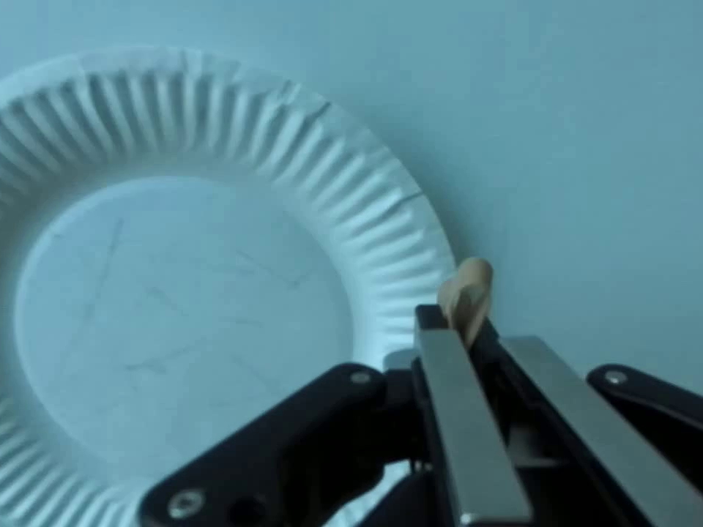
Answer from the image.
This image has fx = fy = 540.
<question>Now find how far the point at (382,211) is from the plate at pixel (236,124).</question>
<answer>6.4 cm</answer>
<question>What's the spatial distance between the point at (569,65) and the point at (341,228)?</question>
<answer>10.4 cm</answer>
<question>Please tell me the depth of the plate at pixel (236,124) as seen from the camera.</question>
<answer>20.2 cm</answer>
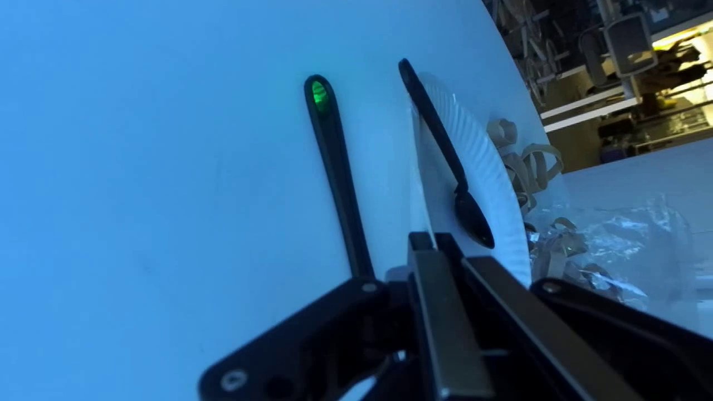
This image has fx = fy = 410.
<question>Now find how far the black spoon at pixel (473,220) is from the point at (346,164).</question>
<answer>10.8 cm</answer>
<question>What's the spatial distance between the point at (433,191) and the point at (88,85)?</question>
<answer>18.9 cm</answer>
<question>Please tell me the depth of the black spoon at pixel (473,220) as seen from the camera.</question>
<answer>26.8 cm</answer>
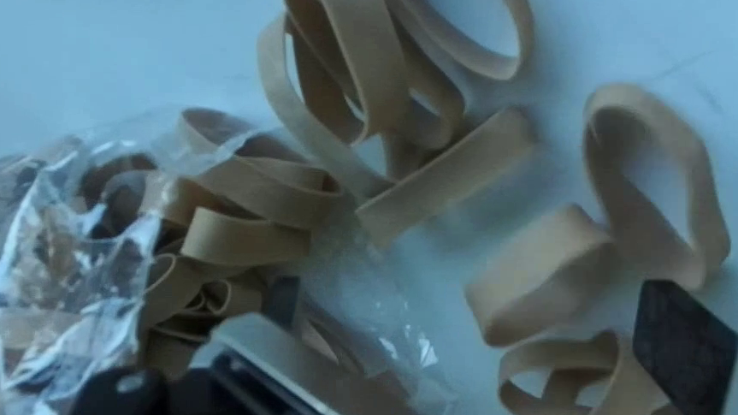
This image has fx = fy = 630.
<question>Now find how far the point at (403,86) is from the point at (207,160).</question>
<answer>5.6 cm</answer>
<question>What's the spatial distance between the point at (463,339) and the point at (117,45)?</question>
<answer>14.7 cm</answer>
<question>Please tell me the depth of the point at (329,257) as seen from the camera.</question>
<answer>21.0 cm</answer>
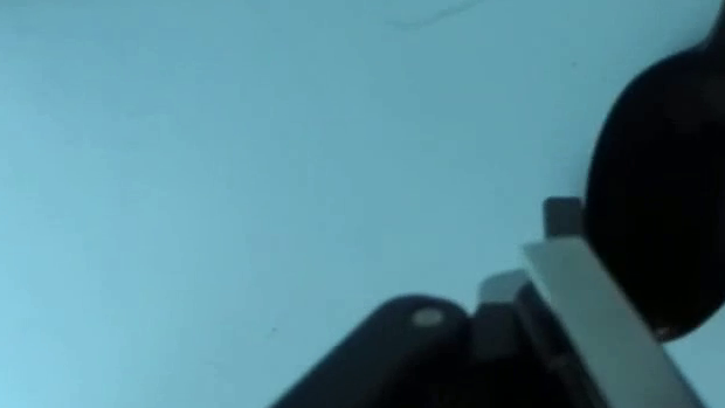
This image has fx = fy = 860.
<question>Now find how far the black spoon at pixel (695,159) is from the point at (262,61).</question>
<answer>8.6 cm</answer>
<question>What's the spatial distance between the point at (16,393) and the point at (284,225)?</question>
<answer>9.7 cm</answer>
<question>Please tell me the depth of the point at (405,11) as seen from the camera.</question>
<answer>16.1 cm</answer>
